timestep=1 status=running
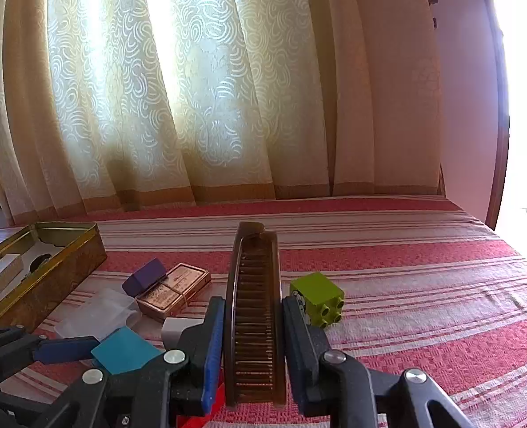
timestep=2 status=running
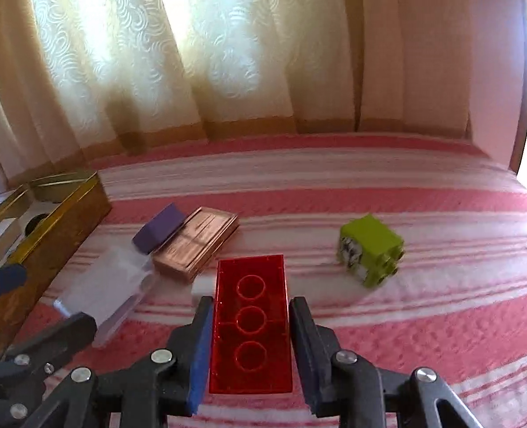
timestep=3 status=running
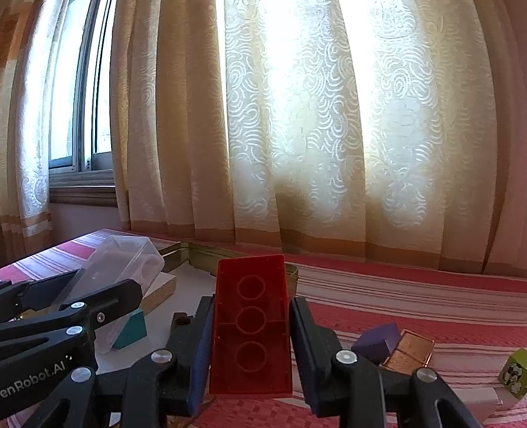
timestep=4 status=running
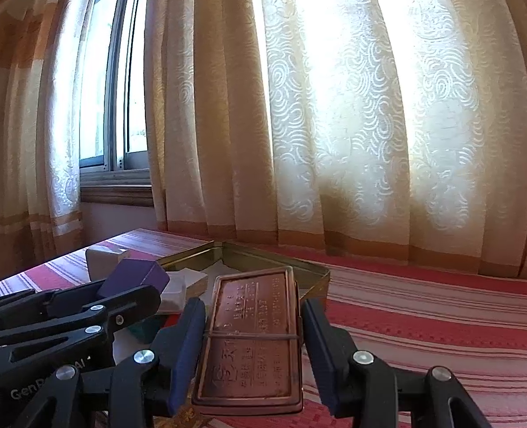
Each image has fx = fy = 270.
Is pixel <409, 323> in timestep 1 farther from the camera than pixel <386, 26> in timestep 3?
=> no
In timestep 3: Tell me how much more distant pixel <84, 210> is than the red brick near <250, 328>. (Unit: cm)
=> 63.7
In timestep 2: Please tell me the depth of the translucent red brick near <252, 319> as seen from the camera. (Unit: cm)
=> 10.7
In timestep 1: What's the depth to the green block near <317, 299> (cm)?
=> 20.3
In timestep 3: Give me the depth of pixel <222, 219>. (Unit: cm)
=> 53.9
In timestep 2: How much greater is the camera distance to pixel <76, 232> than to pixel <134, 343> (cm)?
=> 8.9
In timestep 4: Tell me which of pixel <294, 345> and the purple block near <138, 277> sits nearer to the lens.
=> pixel <294, 345>
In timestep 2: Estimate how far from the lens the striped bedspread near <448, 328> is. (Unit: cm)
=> 13.9
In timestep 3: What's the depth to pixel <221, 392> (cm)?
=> 8.8
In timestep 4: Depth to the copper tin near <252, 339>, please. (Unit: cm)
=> 10.1
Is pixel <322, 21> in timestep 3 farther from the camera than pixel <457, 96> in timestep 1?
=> no
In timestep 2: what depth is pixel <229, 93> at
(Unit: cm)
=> 40.1
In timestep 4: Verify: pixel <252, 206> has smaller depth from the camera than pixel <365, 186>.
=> no
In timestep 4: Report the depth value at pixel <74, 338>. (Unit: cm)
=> 7.4
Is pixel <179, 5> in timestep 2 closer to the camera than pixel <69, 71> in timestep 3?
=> yes
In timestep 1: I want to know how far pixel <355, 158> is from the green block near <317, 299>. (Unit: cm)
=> 33.7
